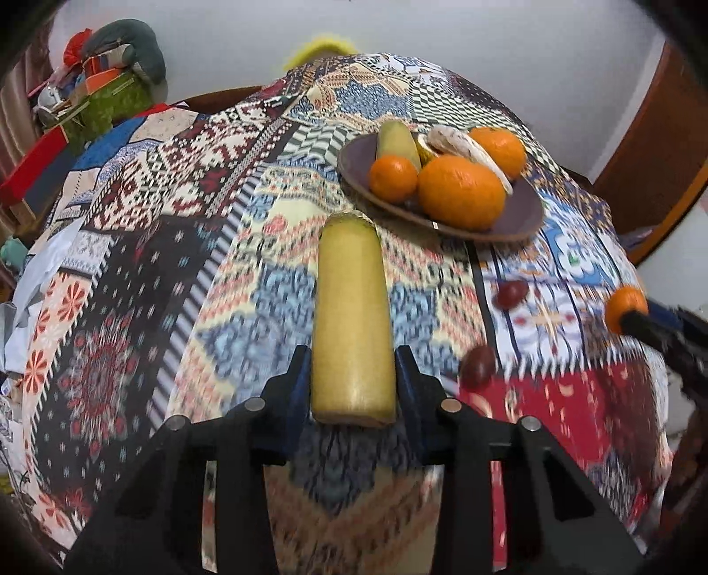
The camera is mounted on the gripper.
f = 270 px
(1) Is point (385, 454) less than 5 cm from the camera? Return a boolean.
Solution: False
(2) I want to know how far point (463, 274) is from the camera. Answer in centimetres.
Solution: Roughly 17.5 cm from the viewpoint.
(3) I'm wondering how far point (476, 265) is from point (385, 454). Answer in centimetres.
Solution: Just about 13.9 cm.
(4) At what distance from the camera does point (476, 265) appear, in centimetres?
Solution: The camera is 18.1 cm from point (476, 265).
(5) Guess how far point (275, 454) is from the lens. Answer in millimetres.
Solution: Estimated at 63 mm.
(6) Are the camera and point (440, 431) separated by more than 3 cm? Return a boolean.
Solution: True
